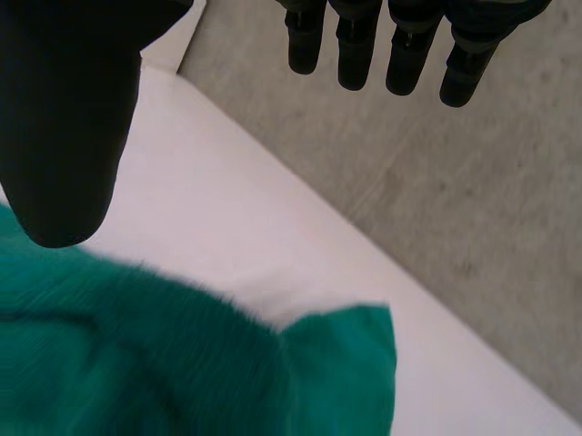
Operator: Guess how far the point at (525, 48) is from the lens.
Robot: 50.7 cm
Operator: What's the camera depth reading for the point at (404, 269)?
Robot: 62.7 cm
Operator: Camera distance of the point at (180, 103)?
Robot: 73.1 cm
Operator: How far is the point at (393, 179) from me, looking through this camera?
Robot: 62.8 cm
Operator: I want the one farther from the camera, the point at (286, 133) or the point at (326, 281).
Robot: The point at (286, 133)
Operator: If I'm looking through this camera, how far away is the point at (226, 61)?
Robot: 81.7 cm
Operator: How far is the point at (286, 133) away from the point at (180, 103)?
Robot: 22.6 cm
